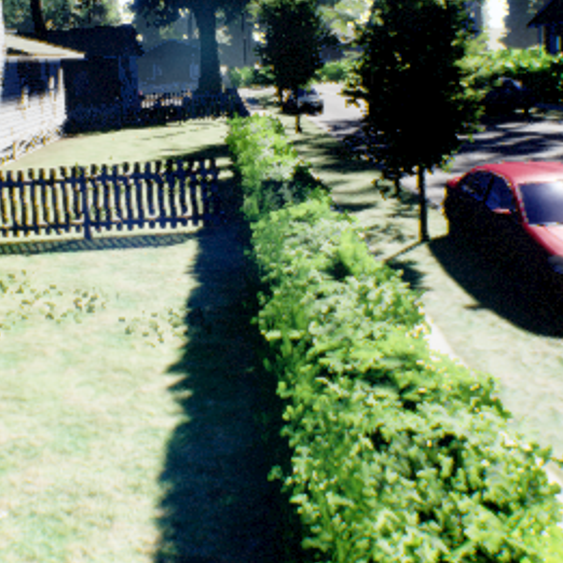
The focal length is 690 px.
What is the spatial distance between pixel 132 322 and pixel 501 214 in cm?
562

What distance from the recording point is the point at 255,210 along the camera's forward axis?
9221 millimetres

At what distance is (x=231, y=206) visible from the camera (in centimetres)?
1764

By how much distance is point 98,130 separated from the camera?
39527 millimetres

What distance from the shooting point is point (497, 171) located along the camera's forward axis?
38.5ft

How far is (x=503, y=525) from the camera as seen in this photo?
11.3ft

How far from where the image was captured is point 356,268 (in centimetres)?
685

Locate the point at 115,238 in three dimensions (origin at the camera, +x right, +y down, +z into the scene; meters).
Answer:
(-3.70, -0.98, 14.99)

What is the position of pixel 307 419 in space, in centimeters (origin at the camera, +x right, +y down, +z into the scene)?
(11, 76, 436)

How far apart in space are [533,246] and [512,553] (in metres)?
7.30

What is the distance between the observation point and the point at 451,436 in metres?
4.28

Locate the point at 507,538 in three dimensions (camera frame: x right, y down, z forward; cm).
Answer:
(92, 103, 342)

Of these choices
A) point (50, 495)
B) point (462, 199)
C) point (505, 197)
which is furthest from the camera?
point (462, 199)

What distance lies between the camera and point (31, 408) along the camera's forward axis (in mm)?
7912

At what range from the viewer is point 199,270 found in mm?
12592

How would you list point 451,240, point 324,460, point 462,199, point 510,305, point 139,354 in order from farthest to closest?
point 451,240, point 462,199, point 510,305, point 139,354, point 324,460

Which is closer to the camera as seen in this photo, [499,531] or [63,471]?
[499,531]

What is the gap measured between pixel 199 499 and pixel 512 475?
11.3 ft

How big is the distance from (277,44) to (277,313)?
26.7 m

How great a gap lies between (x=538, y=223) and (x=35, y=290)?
7.96 meters

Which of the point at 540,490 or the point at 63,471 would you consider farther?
the point at 63,471

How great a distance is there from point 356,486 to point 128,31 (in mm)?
47150

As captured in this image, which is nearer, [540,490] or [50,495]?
[540,490]
